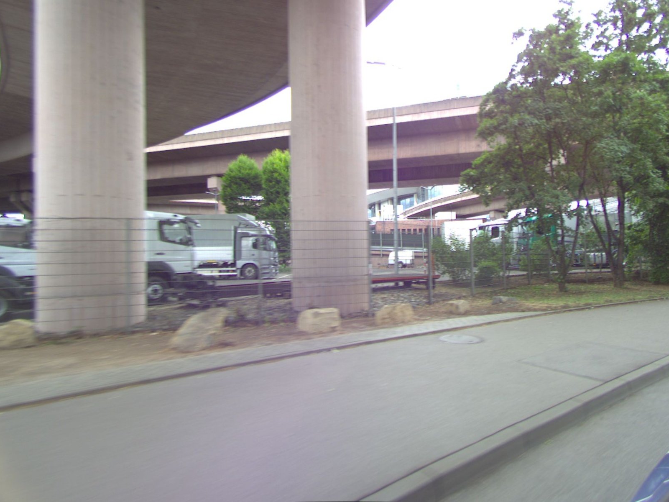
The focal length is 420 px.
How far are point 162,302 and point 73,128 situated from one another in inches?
229

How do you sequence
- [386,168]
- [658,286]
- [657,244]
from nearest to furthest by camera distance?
[658,286]
[657,244]
[386,168]

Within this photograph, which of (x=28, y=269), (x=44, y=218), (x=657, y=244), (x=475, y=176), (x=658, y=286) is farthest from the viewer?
(x=657, y=244)

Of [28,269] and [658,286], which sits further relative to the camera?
[658,286]

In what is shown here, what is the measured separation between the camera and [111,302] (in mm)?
8479

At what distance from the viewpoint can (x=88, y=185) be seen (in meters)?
8.30

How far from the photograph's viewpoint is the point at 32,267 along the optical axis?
766 cm

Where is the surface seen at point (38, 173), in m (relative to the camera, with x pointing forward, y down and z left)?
(8.42, -1.48, 5.86)

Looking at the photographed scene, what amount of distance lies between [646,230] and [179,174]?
52.3m

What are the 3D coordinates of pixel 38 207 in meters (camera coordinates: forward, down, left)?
(8.42, -0.84, 5.86)

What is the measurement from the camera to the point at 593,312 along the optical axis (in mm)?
8792

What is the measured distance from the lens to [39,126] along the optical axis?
8.41 m

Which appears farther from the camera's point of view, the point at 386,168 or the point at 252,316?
the point at 386,168

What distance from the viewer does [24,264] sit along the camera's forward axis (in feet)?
24.6

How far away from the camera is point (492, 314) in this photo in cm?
848

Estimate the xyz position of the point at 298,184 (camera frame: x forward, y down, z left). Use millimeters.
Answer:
(10122, -1551, 861)

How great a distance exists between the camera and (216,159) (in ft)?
175

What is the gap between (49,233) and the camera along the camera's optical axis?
322 inches

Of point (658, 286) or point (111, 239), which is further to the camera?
point (658, 286)

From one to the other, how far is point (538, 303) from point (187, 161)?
53165 mm

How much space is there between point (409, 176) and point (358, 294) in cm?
4919

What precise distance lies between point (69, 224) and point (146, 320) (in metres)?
2.45

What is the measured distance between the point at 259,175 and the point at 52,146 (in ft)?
108
